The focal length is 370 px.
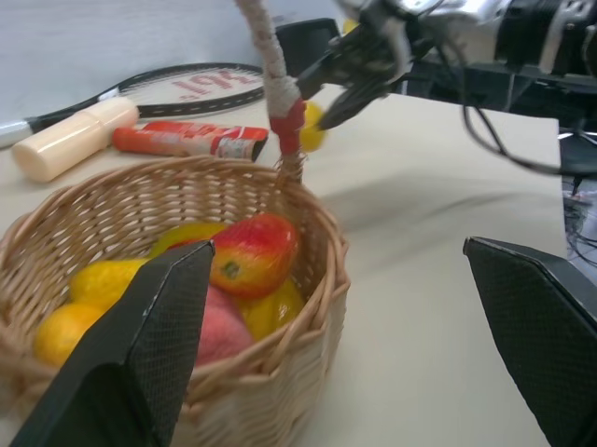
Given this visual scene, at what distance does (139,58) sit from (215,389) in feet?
2.67

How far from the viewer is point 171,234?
0.30 m

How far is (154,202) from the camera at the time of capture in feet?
0.95

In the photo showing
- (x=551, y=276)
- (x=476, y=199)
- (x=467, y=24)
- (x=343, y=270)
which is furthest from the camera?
(x=476, y=199)

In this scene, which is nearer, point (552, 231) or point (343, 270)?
point (343, 270)

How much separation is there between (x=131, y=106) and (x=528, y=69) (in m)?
0.53

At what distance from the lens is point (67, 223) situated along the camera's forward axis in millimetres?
253

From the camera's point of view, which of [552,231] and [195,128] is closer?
[552,231]

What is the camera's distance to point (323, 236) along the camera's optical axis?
23.1cm

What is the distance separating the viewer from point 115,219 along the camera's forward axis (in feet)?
0.91

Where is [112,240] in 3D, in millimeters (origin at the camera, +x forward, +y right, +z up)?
(283, -142, -12)

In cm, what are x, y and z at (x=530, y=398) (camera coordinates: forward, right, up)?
(7.4, 4.8, -3.5)

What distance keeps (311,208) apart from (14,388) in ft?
0.57

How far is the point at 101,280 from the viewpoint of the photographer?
0.837 feet

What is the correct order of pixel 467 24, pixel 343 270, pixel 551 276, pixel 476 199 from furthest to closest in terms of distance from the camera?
pixel 476 199
pixel 467 24
pixel 343 270
pixel 551 276

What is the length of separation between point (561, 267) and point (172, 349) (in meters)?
0.08

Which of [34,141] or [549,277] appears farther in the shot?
[34,141]

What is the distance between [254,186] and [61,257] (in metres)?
0.14

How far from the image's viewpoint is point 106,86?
736mm

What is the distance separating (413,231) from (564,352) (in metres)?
0.32

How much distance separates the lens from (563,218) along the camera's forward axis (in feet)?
1.31

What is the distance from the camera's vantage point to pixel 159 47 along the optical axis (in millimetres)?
803

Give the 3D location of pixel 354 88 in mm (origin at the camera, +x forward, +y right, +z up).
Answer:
(326, 51, 123)
